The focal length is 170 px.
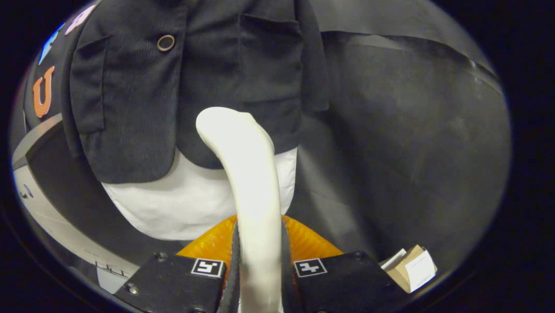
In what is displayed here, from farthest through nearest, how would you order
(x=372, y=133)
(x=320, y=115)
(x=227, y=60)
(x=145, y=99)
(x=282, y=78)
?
(x=320, y=115)
(x=372, y=133)
(x=282, y=78)
(x=227, y=60)
(x=145, y=99)

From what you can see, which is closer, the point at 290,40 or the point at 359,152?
the point at 290,40

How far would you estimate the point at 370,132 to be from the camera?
40.8 centimetres

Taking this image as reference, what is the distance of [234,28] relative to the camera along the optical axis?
0.445 feet

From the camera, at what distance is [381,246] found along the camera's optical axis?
0.429 meters

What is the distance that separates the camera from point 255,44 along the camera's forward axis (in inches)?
6.31

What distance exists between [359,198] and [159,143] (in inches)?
22.00

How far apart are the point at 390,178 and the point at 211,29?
1.702 ft

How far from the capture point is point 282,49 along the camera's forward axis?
0.178 metres

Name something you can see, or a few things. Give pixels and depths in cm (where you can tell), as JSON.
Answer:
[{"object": "round button", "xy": [166, 42], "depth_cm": 11.1}, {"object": "white shirt", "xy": [170, 204]}, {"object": "garment steamer", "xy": [245, 177]}]

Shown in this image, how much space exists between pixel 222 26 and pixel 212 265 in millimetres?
245

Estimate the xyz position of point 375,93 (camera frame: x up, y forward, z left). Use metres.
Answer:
(0.181, 0.353, -0.257)

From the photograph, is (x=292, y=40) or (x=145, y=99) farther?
(x=292, y=40)

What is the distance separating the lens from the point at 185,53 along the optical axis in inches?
5.29

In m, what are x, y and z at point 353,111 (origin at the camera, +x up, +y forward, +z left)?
(0.143, 0.435, -0.219)

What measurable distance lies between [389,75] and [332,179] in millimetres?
434

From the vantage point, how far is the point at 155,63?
0.118m

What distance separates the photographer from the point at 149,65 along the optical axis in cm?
11.5
